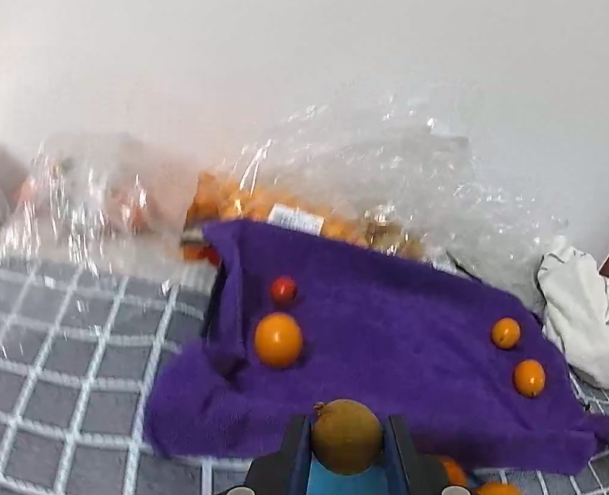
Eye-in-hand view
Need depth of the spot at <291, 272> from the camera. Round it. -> about 14 in
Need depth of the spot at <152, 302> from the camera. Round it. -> about 11 in
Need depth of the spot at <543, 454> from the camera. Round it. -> about 8 in
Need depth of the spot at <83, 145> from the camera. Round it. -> about 12 in
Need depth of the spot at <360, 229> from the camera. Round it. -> about 17 in
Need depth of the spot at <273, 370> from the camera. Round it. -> about 10 in
